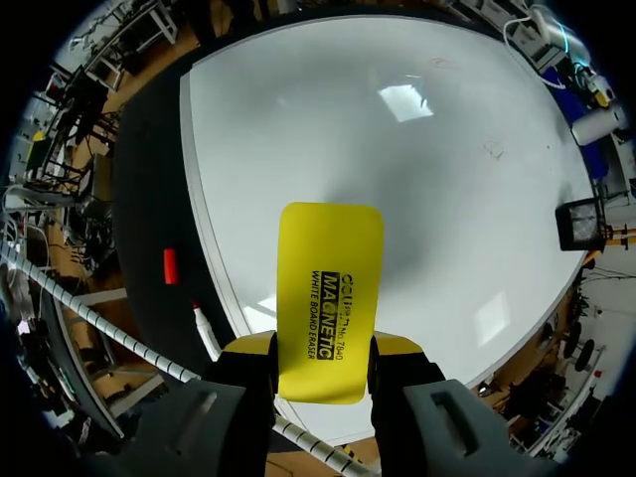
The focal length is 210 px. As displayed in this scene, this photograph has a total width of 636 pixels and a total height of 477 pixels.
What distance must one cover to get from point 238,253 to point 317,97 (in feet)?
0.587

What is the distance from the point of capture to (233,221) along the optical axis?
0.181 m

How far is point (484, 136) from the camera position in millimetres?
180

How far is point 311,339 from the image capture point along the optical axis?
0.280 ft

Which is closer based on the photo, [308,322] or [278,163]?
[308,322]

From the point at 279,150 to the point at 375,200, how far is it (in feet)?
0.330

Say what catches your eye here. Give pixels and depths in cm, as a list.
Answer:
- eraser (330, 299): 8.6 cm

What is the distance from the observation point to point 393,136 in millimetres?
181

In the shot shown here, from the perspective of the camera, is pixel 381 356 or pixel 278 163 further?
pixel 278 163

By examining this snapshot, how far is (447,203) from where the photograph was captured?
178mm

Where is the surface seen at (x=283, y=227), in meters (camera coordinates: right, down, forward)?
(-0.017, -0.007, 0.089)

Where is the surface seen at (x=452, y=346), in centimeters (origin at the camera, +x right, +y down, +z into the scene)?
(13.8, 11.0, 17.3)

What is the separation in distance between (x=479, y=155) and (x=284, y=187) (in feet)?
0.734

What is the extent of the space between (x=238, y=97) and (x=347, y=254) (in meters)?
0.229

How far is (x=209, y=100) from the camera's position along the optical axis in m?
0.188

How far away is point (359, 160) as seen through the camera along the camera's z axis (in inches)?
7.12

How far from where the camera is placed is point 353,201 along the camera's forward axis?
7.07 inches
